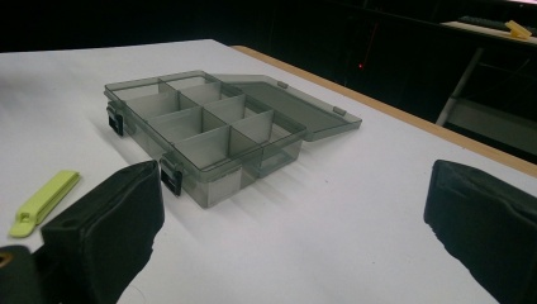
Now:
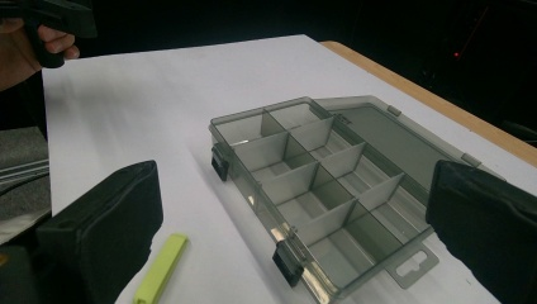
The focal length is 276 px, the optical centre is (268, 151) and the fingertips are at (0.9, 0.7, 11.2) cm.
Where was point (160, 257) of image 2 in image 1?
[47, 186]
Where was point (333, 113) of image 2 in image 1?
[226, 82]
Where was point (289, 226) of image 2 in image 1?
[168, 142]
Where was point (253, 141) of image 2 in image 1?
[145, 97]
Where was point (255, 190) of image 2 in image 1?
[144, 130]
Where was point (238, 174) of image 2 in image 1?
[133, 125]
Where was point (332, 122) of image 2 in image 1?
[220, 85]
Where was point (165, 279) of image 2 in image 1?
[51, 200]
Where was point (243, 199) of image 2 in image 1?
[139, 148]
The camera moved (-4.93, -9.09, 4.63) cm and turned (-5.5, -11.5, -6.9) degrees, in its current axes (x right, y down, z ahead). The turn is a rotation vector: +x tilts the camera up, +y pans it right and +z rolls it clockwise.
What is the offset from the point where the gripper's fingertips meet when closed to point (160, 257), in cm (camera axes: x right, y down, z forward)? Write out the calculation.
Same point in image 1: (47, 186)
Lens distortion: small
Corrected for the turn = (47, 186) rotated by (5.5, 11.5, 6.9) degrees = (126, 136)
Shift in y = 136 − 257 = -121 px
Pixels from centre = 136 − 151 = -15 px
Depth = (focal length × move down − pixels from centre × move ahead) ÷ shift = (276 × (-9.09) − (-15) × 4.63) ÷ (-121) = (-2508.84 − (-69.45)) ÷ (-121) = -2439.39 ÷ (-121) = 20.2 cm
Right of the camera = (x − centre x) × depth ÷ focal length = (160 − 268) × 20.2 ÷ 276 = -7.9 cm
Down from the camera = (y − centre y) × depth ÷ focal length = (257 − 151) × 20.2 ÷ 276 = 7.8 cm
Offset = (right, down, depth) − fingertips = (-7.9, 7.8, 20.2) − (0.9, 0.7, 11.2) = (-8.8, 7.1, 9.0) cm
Between the fingers? no
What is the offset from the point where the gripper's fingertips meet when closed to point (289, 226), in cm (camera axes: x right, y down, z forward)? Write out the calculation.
Same point in image 1: (168, 142)
Lens distortion: small
Corrected for the turn = (168, 142) rotated by (5.5, 11.5, 6.9) degrees = (230, 108)
Shift in y = 108 − 226 = -118 px
Pixels from centre = 108 − 151 = -43 px
Depth = (focal length × move down − pixels from centre × move ahead) ÷ shift = (276 × (-9.09) − (-43) × 4.63) ÷ (-118) = (-2508.84 − (-199.09)) ÷ (-118) = -2309.75 ÷ (-118) = 19.6 cm
Right of the camera = (x − centre x) × depth ÷ focal length = (289 − 268) × 19.6 ÷ 276 = 1.5 cm
Down from the camera = (y − centre y) × depth ÷ focal length = (226 − 151) × 19.6 ÷ 276 = 5.3 cm
Offset = (right, down, depth) − fingertips = (1.5, 5.3, 19.6) − (0.9, 0.7, 11.2) = (0.6, 4.6, 8.4) cm
Between the fingers? no
